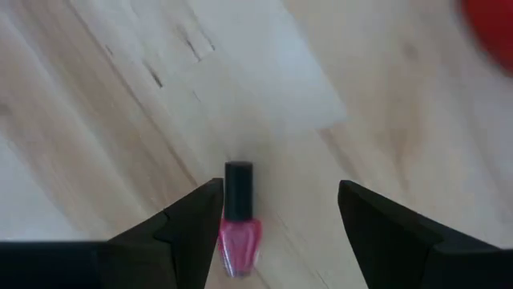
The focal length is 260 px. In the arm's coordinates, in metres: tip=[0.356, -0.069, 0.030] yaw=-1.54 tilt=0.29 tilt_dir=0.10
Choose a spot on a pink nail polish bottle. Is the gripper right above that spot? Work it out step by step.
Pink nail polish bottle: at (232, 220)
Spot straight below the gripper: (277, 173)
Error right in the image ≈ -0.024 m
Error up in the image ≈ -0.022 m
Image right, in the arm's axes = (cos(yaw), sin(yaw)) = (cos(-1.54), sin(-1.54)) = (0.031, -1.000)
Image up, in the arm's axes = (-sin(yaw), cos(yaw)) = (1.000, 0.031)
Move = error right × image right + error up × image up = -0.024 × (0.031, -1.000) + (-0.022) × (1.000, 0.031) = (-0.023, 0.023) m
Goal = tip + move = (0.356, -0.069) + (-0.023, 0.023) = (0.333, -0.046) m
Distance to move = √((-0.023)² + 0.023²) = 0.033 m
Lined up (within 0.02 m)? 0.033 ≥ 0.02, so no
